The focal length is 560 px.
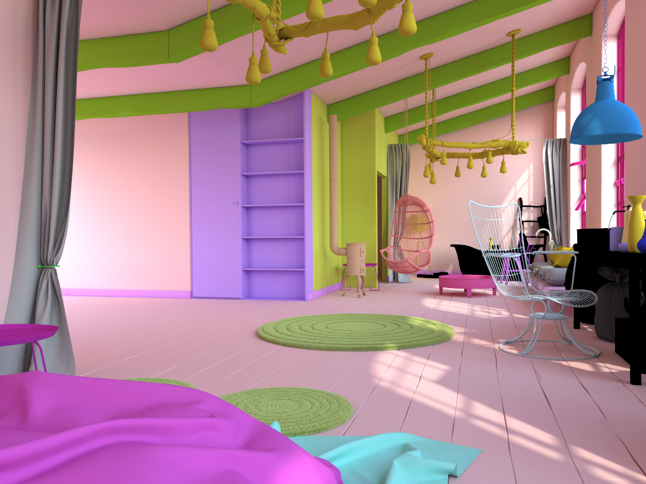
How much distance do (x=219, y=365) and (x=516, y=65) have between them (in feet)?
26.3

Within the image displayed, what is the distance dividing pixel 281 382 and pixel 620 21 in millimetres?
6624

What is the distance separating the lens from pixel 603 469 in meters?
2.24

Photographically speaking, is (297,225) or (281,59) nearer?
(281,59)

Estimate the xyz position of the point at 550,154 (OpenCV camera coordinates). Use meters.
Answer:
(4.23, -1.76, 10.41)

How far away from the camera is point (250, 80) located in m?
3.62

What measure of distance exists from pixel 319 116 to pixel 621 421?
266 inches

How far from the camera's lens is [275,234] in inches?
330

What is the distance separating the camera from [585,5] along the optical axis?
7704mm

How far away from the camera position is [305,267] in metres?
8.03

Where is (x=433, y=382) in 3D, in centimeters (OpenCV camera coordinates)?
(71, 86, 359)

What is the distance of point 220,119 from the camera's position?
27.2 feet

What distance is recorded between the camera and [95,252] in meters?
8.95

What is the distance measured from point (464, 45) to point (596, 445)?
6718 mm

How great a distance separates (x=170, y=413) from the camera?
1754mm

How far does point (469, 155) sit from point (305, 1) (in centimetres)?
469

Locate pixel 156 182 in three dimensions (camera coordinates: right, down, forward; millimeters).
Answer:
(-2565, -1019, 8632)

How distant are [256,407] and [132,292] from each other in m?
6.33

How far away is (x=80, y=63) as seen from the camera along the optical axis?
5.64 meters

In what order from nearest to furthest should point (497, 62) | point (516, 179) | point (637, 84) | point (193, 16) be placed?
1. point (193, 16)
2. point (637, 84)
3. point (497, 62)
4. point (516, 179)

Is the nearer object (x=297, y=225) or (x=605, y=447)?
(x=605, y=447)

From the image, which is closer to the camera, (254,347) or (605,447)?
(605,447)

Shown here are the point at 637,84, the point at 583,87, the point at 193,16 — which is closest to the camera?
the point at 193,16
